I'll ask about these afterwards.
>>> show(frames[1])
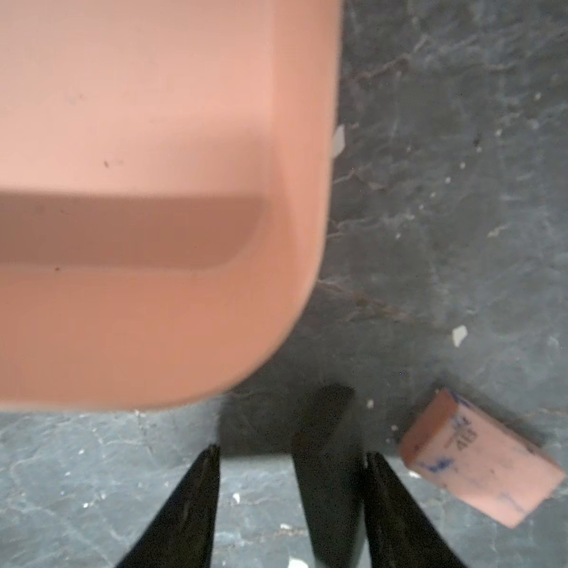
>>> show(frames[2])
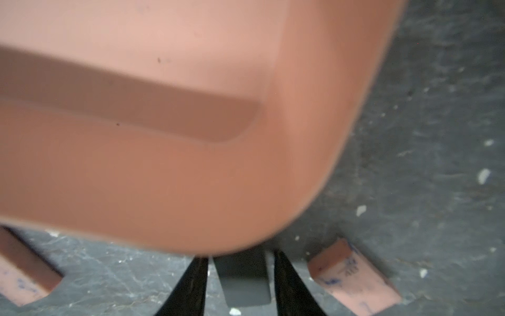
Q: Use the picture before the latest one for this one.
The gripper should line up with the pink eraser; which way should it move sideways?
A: Right
